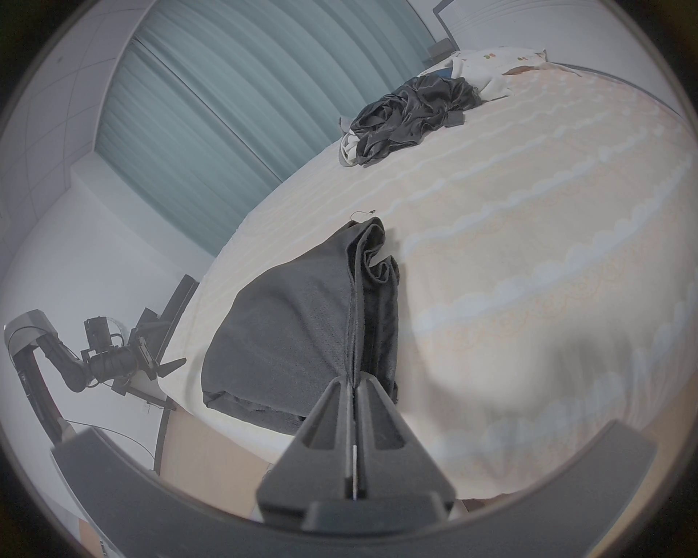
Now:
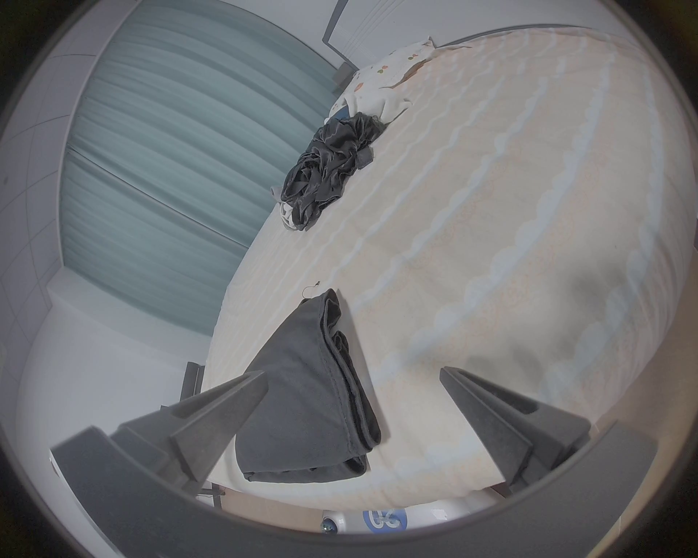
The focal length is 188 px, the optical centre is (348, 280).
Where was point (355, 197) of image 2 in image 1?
[438, 147]
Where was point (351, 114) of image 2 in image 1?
[453, 76]
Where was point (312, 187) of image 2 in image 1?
[388, 127]
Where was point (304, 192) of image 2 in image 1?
[378, 128]
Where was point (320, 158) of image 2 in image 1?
[406, 103]
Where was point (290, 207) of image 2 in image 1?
[357, 139]
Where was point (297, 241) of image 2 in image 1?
[351, 175]
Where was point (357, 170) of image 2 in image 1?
[442, 127]
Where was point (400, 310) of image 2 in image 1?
[489, 252]
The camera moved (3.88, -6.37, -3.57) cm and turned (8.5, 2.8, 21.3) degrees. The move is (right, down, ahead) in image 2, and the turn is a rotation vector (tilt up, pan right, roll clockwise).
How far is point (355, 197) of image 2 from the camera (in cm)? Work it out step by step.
In image 1: (438, 147)
Lens distortion: too large to triangulate
Depth ≈ 31.9 cm
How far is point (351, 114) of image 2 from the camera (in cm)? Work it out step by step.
In image 1: (453, 76)
Lens distortion: too large to triangulate
Depth ≈ 35.1 cm
